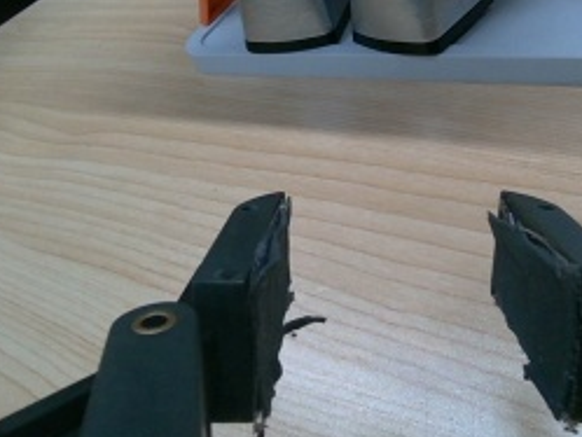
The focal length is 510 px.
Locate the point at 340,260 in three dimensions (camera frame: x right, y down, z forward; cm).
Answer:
(1.7, 1.4, 17.3)

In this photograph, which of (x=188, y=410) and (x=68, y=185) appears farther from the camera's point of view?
(x=68, y=185)

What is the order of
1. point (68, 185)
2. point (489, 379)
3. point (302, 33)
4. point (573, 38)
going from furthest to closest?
point (68, 185), point (302, 33), point (573, 38), point (489, 379)

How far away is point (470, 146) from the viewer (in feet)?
0.61

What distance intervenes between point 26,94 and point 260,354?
0.35 metres

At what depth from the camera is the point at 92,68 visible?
355 millimetres

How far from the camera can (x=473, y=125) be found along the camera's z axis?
19.2 cm

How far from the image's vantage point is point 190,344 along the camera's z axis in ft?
0.21

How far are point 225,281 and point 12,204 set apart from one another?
0.24m

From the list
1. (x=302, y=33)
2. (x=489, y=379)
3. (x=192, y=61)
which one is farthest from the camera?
(x=192, y=61)

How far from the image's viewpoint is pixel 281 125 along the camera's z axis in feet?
0.78

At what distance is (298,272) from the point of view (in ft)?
0.58

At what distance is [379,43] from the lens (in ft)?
0.73

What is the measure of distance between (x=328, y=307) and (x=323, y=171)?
6.4 cm

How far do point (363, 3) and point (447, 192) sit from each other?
0.318 ft

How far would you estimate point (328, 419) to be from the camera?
0.456 feet

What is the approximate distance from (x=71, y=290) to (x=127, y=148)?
0.286 feet

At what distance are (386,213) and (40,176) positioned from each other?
0.637 feet

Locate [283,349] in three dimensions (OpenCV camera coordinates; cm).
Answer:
(-0.2, 4.0, 15.8)

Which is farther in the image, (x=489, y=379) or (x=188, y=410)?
(x=489, y=379)

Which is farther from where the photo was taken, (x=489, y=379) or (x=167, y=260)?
(x=167, y=260)

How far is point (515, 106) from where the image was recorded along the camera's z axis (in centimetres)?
19.1

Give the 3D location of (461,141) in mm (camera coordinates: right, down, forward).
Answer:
(66, -30, 189)
